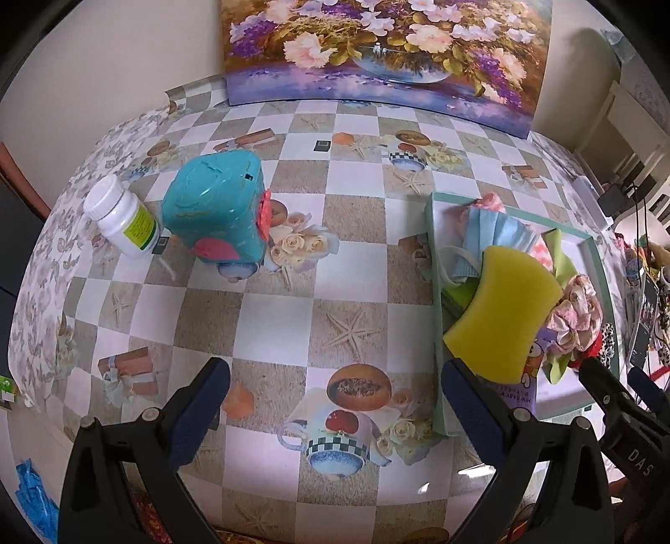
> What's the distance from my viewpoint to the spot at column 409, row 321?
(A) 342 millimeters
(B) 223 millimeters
B
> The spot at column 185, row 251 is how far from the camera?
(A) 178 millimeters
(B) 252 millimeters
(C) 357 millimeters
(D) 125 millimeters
B
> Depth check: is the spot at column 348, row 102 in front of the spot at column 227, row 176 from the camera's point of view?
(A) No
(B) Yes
A
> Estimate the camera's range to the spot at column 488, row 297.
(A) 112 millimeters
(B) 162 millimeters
B
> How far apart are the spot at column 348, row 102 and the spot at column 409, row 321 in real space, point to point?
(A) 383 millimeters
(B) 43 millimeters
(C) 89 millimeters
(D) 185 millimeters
A
